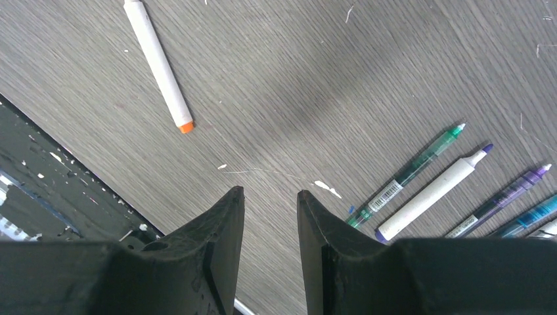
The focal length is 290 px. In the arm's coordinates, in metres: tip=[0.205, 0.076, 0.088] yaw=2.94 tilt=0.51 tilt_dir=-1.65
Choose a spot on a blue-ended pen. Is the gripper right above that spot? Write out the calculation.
Blue-ended pen: pixel (538, 210)
Where the gripper would land: (278, 147)
Error right in the image ≈ 0.207 m
Error up in the image ≈ -0.047 m
Image right, in the arm's axes = (cos(yaw), sin(yaw)) = (cos(2.94), sin(2.94)) = (-0.980, 0.200)
Image up, in the arm's axes = (-sin(yaw), cos(yaw)) = (-0.200, -0.980)
Move = error right × image right + error up × image up = 0.207 × (-0.980, 0.200) + (-0.047) × (-0.200, -0.980) = (-0.193, 0.087) m
Goal = tip + move = (0.205, 0.076) + (-0.193, 0.087) = (0.012, 0.163) m
Length of the move = √((-0.193)² + 0.087²) = 0.212 m
Lined up (within 0.02 m)? 0.212 ≥ 0.02, so no
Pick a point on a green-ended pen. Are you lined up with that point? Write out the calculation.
Green-ended pen: pixel (360, 216)
Where the gripper would land: (278, 147)
Error right in the image ≈ 0.070 m
Error up in the image ≈ -0.058 m
Image right, in the arm's axes = (cos(yaw), sin(yaw)) = (cos(2.94), sin(2.94)) = (-0.980, 0.200)
Image up, in the arm's axes = (-sin(yaw), cos(yaw)) = (-0.200, -0.980)
Move = error right × image right + error up × image up = 0.070 × (-0.980, 0.200) + (-0.058) × (-0.200, -0.980) = (-0.057, 0.071) m
Goal = tip + move = (0.205, 0.076) + (-0.057, 0.071) = (0.148, 0.147) m
Length of the move = √((-0.057)² + 0.071²) = 0.091 m
Lined up (within 0.02 m)? 0.091 ≥ 0.02, so no
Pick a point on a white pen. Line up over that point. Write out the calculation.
White pen: pixel (461, 168)
Where the gripper would land: (278, 147)
Error right in the image ≈ 0.138 m
Error up in the image ≈ -0.012 m
Image right, in the arm's axes = (cos(yaw), sin(yaw)) = (cos(2.94), sin(2.94)) = (-0.980, 0.200)
Image up, in the arm's axes = (-sin(yaw), cos(yaw)) = (-0.200, -0.980)
Move = error right × image right + error up × image up = 0.138 × (-0.980, 0.200) + (-0.012) × (-0.200, -0.980) = (-0.133, 0.039) m
Goal = tip + move = (0.205, 0.076) + (-0.133, 0.039) = (0.072, 0.115) m
Length of the move = √((-0.133)² + 0.039²) = 0.139 m
Already lined up (within 0.02 m)? 0.139 ≥ 0.02, so no
